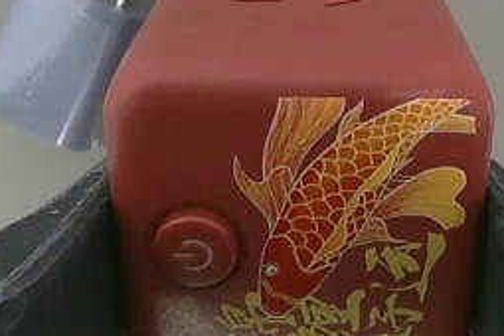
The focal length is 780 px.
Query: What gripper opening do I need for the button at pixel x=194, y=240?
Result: About 1.2 centimeters, judging by the image.
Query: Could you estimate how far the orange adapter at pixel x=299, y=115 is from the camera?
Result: That's 10.6 centimeters.
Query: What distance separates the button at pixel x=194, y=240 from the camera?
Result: Estimated at 11.0 centimeters.
